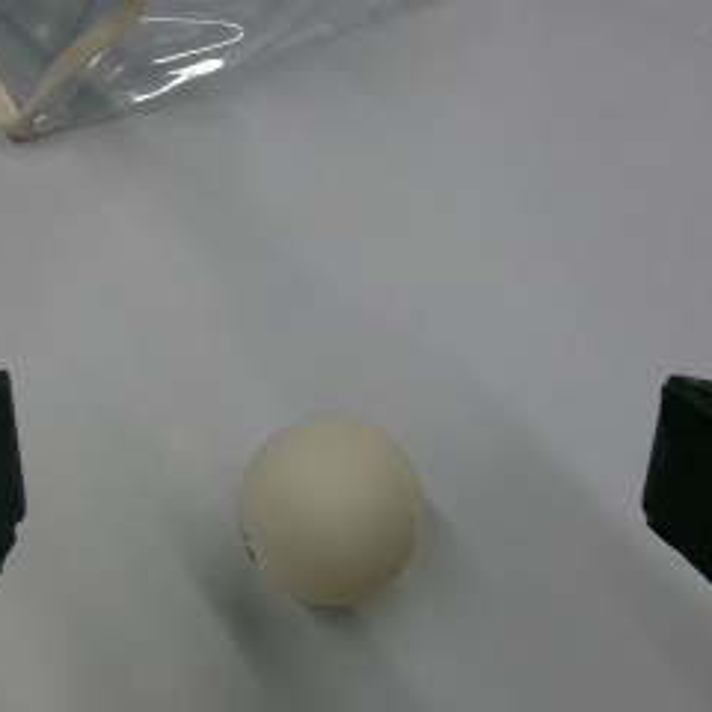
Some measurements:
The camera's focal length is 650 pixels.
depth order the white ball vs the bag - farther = The bag
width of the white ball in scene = 0.037 m
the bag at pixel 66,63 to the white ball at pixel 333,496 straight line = 0.181 m
